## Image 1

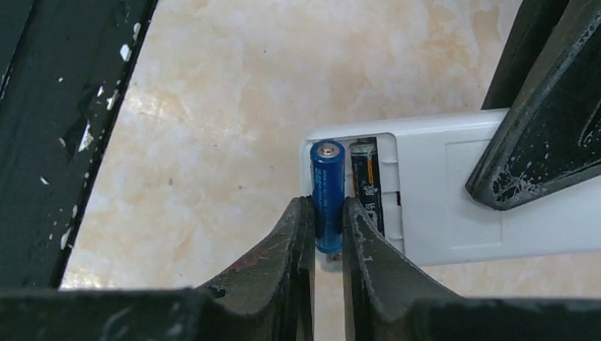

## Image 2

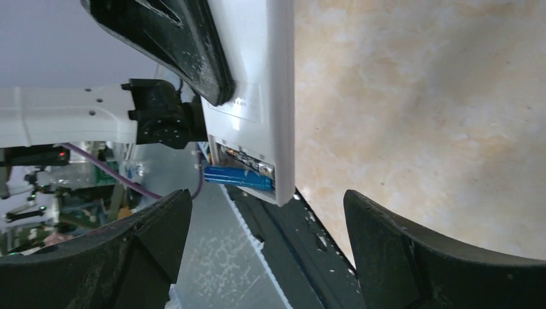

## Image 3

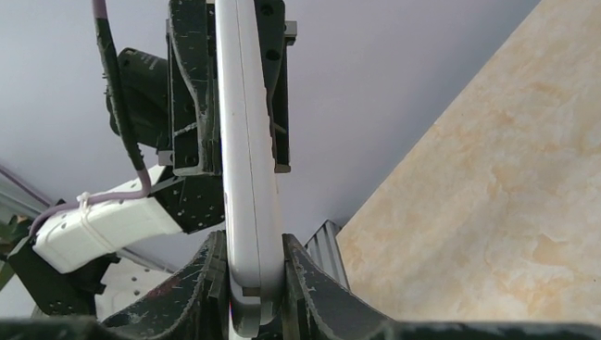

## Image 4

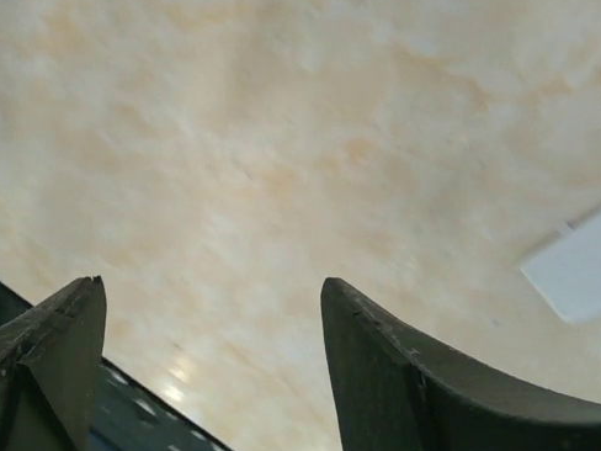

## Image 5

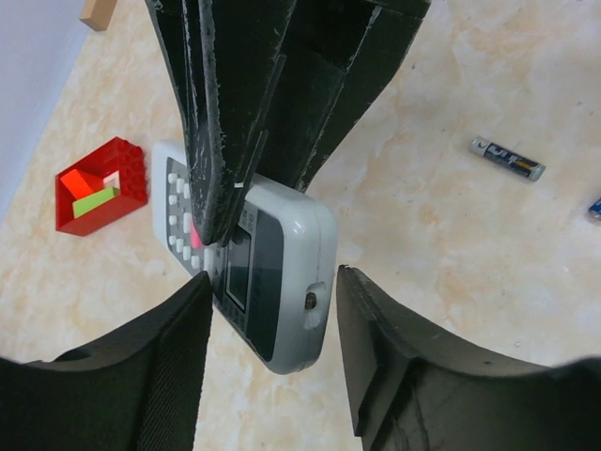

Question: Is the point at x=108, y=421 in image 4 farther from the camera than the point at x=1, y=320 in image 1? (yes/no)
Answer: Yes

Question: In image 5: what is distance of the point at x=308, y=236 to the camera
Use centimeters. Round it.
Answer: 10cm

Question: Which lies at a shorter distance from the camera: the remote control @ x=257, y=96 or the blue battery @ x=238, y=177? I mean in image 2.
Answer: The remote control

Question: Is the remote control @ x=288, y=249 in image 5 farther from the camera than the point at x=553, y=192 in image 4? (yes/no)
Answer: No

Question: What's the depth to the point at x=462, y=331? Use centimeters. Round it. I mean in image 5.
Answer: 24cm

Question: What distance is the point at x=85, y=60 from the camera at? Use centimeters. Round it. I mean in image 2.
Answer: 58cm

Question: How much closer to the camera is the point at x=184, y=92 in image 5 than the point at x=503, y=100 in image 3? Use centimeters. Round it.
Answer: 43cm

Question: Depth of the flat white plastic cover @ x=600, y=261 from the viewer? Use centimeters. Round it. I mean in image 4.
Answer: 24cm

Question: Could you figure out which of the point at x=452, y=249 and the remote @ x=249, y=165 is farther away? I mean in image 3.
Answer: The point at x=452, y=249

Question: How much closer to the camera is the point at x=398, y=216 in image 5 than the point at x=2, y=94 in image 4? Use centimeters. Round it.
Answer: 10cm

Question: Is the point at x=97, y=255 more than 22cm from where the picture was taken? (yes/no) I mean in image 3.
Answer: Yes

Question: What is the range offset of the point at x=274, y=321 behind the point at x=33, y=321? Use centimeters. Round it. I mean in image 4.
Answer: 22cm

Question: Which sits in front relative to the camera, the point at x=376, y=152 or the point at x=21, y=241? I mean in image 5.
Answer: The point at x=376, y=152

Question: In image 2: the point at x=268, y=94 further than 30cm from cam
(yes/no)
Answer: No

